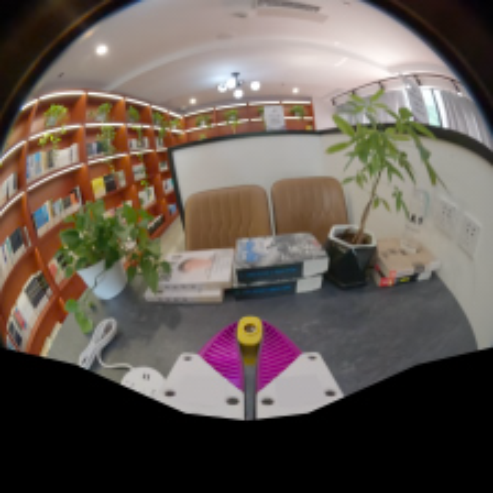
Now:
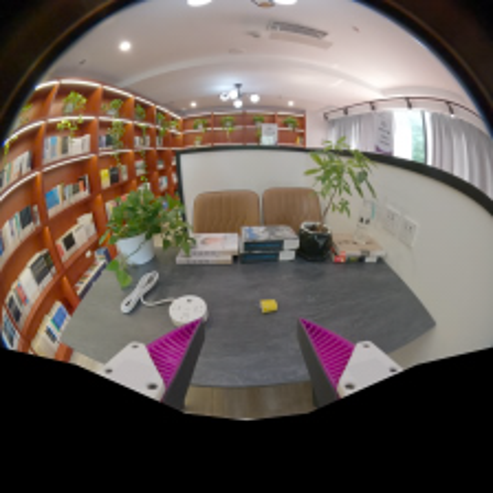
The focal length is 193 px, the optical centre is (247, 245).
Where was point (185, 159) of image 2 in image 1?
[179, 155]
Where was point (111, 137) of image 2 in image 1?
[101, 143]
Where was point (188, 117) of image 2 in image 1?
[189, 115]
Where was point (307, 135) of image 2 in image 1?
[316, 123]
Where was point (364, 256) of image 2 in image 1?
[417, 273]
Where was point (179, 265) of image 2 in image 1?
[149, 303]
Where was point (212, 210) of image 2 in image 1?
[207, 213]
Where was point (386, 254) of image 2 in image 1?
[440, 266]
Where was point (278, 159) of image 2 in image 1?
[287, 145]
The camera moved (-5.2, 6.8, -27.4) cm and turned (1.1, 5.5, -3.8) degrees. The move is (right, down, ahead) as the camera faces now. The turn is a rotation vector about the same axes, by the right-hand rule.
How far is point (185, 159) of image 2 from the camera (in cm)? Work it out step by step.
In image 1: (179, 155)
Lens distortion: too large to triangulate
Depth ~ 153.1 cm
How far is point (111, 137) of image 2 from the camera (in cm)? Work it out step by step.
In image 1: (101, 143)
Lens distortion: too large to triangulate
Depth ~ 157.5 cm
